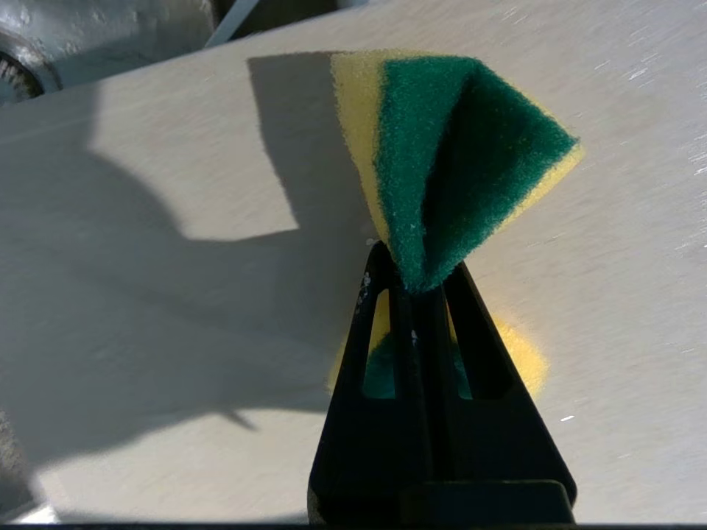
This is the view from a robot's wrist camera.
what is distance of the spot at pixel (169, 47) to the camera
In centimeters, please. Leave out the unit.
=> 55.5
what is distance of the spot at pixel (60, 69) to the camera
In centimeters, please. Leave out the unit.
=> 49.4
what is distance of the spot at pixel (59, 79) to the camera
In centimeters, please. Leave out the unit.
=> 49.3
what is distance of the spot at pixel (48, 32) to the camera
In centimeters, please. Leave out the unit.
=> 48.6
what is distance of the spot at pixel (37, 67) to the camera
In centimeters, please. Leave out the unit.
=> 48.2
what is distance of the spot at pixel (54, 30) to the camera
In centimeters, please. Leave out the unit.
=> 48.9
